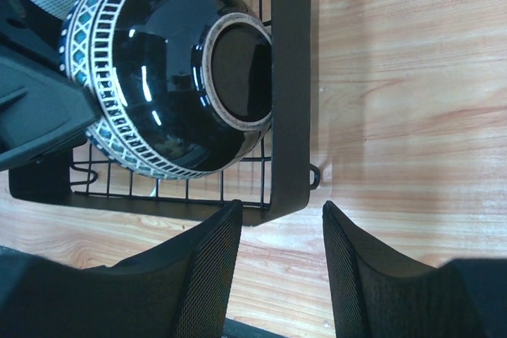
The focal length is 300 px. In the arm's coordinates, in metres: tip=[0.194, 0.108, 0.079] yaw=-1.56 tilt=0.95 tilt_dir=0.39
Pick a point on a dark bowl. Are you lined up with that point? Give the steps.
Dark bowl: at (168, 58)
Spot straight below the gripper: (332, 194)
Gap right in the image ≈ -0.031 m
Gap up in the image ≈ 0.065 m
Image right, in the arm's axes = (cos(yaw), sin(yaw)) = (cos(-1.56), sin(-1.56)) = (0.011, -1.000)
Image up, in the arm's axes = (-sin(yaw), cos(yaw)) = (1.000, 0.011)
Move = gap right × image right + gap up × image up = -0.031 × (0.011, -1.000) + 0.065 × (1.000, 0.011) = (0.065, 0.032) m
Target = tip + move = (0.194, 0.108) + (0.065, 0.032) = (0.259, 0.140) m
Length of the move = √(0.065² + 0.032²) = 0.072 m
Lined up (within 0.02 m)? 0.072 ≥ 0.02, so no
